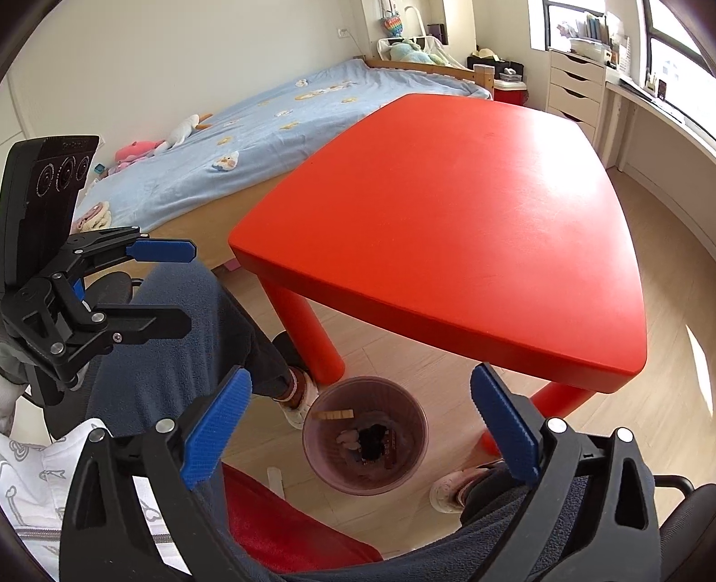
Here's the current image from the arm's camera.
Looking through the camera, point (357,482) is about 0.430m away.
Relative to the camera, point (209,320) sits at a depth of 0.296m.
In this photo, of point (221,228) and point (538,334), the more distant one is point (221,228).
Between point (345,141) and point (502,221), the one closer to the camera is point (502,221).
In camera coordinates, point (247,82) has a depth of 1.298m.
